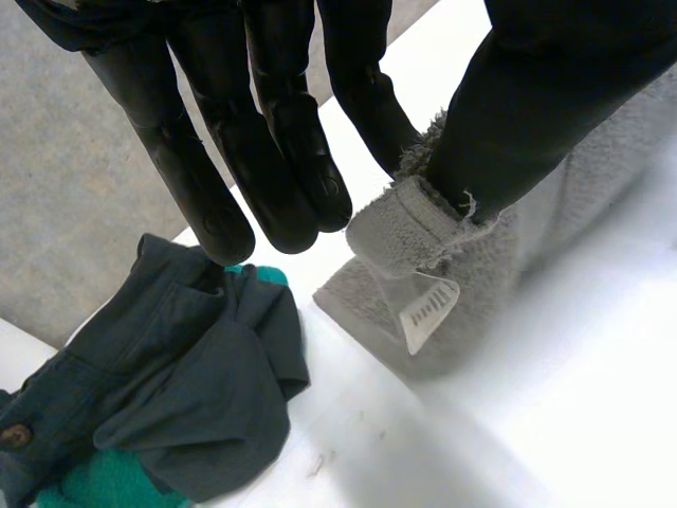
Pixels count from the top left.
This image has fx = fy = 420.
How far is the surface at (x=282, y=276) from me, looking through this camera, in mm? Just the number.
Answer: 469
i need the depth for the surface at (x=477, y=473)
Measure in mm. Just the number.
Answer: 246
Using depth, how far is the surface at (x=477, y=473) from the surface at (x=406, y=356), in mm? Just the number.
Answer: 98
